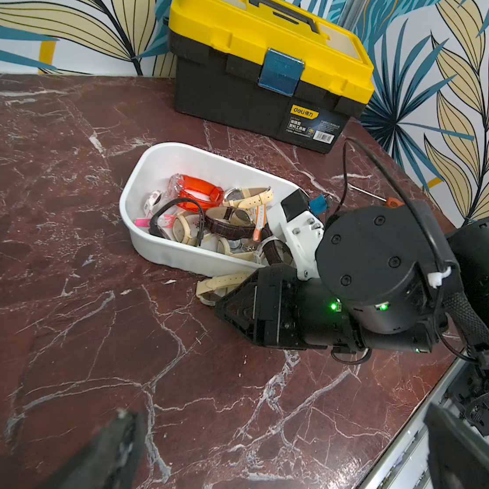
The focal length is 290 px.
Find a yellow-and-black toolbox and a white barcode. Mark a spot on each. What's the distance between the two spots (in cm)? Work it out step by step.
Yellow-and-black toolbox: pixel (269, 71), depth ≈ 49.0 cm
White barcode: pixel (323, 137), depth ≈ 61.7 cm
Gap across the image ≈ 12.2 cm
Depth gap = 61.7 − 49.0 = 12.7 cm
Distance = √(gap across the image² + depth gap²) = √(12.2² + 12.7²) = 17.6 cm
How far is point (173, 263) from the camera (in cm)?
35.7
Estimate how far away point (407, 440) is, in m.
0.370
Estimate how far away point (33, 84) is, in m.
0.456
